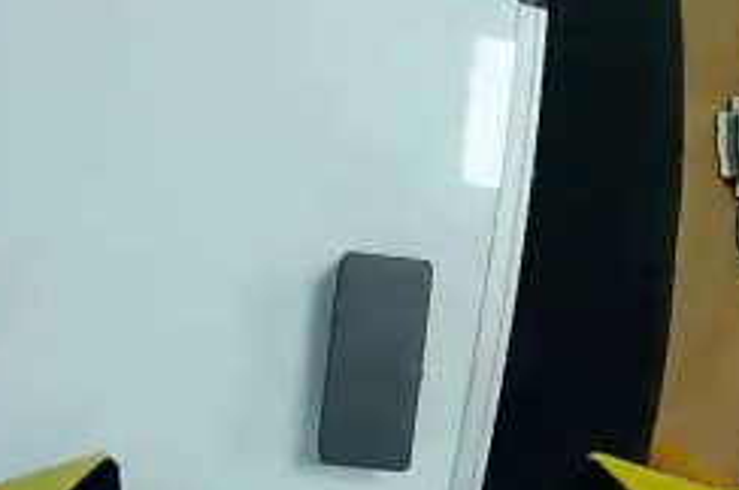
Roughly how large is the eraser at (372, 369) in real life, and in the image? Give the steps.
True span ≈ 10.7 cm
Edge pixels: (362, 466), (385, 255)
Span in pixels = √((385 - 362)² + (466 - 255)²) = 212 px
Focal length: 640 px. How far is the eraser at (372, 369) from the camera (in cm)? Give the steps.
Distance = focal length · true span / span in pixels = 640 · 10.7 / 212 = 32.3 cm
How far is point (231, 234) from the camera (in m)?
0.36
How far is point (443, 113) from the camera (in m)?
0.36
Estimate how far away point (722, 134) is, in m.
1.14
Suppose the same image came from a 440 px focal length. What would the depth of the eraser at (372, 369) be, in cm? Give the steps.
Distance = focal length · true span / span in pixels = 440 · 10.7 / 212 = 22.2 cm
